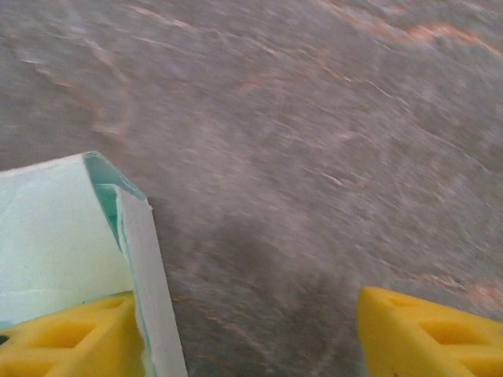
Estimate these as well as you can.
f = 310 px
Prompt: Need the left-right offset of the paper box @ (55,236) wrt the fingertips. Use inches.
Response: left: 1.9 inches

